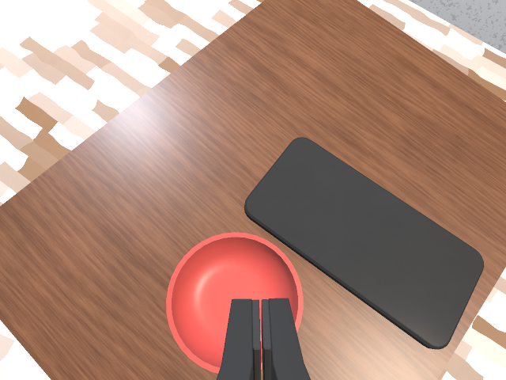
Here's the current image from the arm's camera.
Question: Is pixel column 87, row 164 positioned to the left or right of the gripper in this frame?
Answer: left

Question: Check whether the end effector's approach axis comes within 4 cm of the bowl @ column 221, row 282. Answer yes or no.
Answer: no

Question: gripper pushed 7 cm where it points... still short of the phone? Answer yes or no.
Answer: yes

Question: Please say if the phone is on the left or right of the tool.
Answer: right

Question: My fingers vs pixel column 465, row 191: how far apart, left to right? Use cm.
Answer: right 16.0 cm

